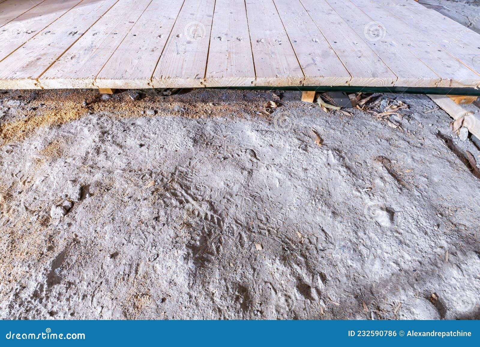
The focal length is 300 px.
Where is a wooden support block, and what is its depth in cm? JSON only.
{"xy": [463, 99], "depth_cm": 86.8}
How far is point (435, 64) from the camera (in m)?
0.728
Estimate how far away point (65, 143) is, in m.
0.757
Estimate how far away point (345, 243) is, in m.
0.612
